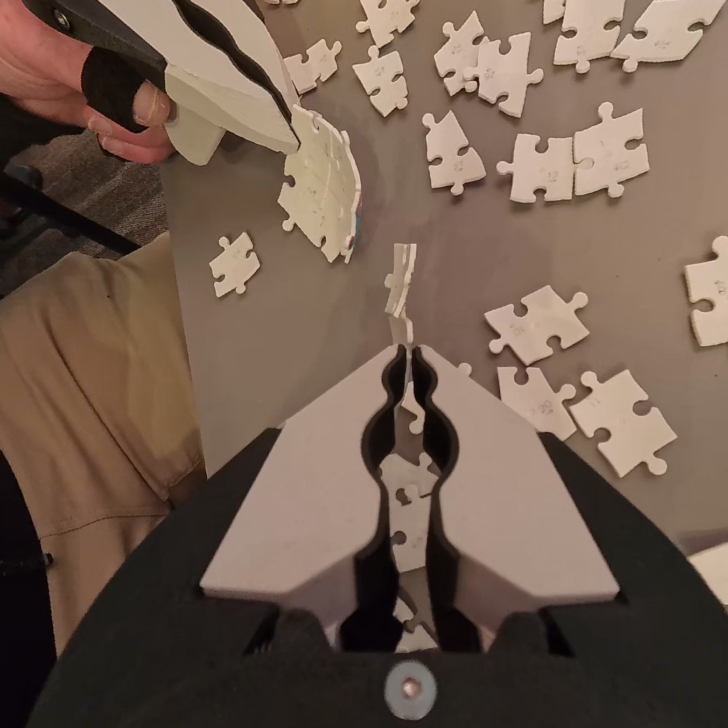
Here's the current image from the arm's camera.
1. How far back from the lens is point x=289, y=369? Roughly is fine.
About 22 centimeters.
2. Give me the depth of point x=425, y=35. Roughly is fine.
About 23 centimeters.
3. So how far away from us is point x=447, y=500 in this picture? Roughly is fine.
About 8 centimeters.
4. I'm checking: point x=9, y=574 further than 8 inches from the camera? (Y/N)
Y.
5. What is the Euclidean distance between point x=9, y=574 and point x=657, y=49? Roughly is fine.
About 41 centimeters.
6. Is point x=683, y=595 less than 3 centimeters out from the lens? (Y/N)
N.
